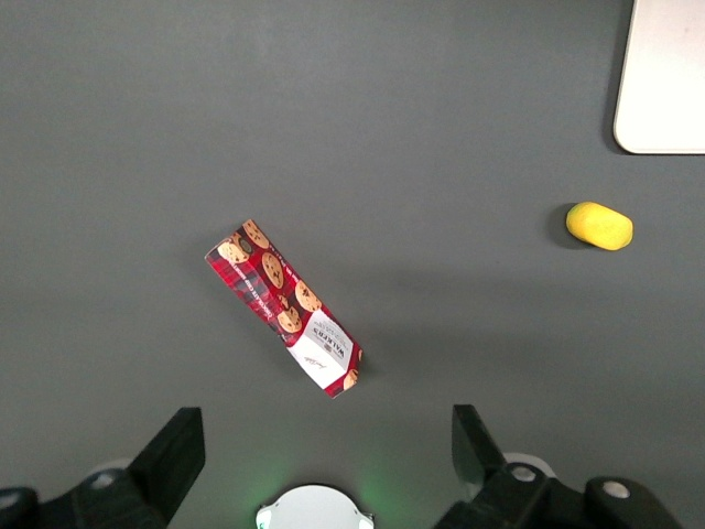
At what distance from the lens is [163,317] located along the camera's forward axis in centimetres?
59.8

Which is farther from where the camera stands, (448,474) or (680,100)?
(448,474)

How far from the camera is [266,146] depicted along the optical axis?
52.6 centimetres

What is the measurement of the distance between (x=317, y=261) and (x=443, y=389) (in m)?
0.263

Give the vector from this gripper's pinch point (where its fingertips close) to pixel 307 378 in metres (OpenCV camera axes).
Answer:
(-0.057, 0.106, 0.460)

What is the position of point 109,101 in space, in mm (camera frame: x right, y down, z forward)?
(-298, -204, 514)

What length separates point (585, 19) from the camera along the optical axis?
0.486m

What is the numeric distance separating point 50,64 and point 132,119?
0.353 ft

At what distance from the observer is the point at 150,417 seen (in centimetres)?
64.4

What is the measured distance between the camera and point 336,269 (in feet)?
1.880

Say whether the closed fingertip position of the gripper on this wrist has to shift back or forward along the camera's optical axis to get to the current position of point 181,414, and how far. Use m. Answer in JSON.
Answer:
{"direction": "back", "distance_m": 0.022}

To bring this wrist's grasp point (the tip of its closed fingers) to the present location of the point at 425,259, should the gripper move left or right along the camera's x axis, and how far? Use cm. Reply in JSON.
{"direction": "right", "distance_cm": 10.5}

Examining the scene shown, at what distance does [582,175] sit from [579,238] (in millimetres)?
80

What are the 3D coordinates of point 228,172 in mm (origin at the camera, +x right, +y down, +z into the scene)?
(-160, -123, 536)

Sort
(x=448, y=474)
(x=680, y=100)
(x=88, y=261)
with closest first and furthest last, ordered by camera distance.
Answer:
(x=680, y=100) < (x=88, y=261) < (x=448, y=474)

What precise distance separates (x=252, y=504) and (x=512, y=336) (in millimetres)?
492

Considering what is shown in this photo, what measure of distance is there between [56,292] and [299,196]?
0.367 metres

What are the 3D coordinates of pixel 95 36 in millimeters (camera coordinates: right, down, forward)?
(-303, -271, 494)

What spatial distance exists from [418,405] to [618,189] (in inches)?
15.59

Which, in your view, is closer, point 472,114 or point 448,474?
point 472,114

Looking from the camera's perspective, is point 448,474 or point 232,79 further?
point 448,474

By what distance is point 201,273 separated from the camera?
0.578 meters

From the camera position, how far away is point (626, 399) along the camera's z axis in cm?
62.4

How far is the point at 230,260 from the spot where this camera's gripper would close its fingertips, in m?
0.344

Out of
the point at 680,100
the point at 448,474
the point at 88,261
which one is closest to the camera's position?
the point at 680,100

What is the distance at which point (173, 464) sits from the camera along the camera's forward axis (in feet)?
0.412

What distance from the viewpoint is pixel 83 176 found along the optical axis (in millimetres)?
541
